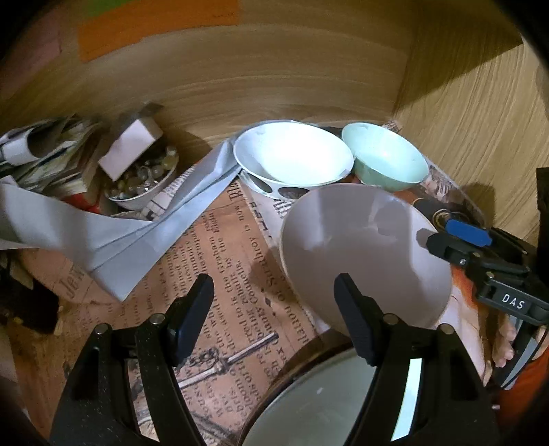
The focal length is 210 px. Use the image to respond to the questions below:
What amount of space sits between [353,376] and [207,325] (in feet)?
0.404

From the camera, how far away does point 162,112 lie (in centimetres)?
22.7

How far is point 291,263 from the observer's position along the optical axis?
0.491ft

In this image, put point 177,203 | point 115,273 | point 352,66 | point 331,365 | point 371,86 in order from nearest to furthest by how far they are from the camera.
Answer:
point 331,365, point 115,273, point 177,203, point 352,66, point 371,86

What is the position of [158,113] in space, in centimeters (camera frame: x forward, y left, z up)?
(22.5, 15.5, 14.6)

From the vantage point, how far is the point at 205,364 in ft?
0.442

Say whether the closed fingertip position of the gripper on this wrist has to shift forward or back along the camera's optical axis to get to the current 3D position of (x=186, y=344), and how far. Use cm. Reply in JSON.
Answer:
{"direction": "back", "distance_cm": 6.1}

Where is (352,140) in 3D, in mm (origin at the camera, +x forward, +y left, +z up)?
(299, -123, 128)

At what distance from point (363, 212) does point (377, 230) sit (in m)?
0.026

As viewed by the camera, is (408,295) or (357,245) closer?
(408,295)

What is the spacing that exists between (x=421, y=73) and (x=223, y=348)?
0.487 meters

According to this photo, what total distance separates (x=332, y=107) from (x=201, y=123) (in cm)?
21.5

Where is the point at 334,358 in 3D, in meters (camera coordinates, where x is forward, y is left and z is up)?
(0.115, -0.040, -0.090)

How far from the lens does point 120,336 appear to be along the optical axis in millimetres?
61

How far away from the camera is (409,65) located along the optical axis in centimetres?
25.2

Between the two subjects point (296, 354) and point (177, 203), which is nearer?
point (296, 354)

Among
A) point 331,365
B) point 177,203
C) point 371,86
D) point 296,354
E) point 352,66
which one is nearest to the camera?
point 331,365

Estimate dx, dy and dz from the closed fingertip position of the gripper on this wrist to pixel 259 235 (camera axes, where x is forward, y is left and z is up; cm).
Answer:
(8.7, 1.4, 2.1)

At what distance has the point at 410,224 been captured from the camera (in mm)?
187

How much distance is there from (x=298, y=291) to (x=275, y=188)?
11.8 cm

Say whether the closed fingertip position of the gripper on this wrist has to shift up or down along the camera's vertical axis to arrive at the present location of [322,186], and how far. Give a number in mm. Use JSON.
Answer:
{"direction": "up", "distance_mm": 68}

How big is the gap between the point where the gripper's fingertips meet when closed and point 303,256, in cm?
5.2

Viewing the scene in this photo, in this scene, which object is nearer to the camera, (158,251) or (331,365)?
(331,365)

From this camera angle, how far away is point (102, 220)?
18.4cm

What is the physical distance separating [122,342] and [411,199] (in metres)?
0.355

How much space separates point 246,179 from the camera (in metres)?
0.244

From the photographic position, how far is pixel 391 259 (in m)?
0.193
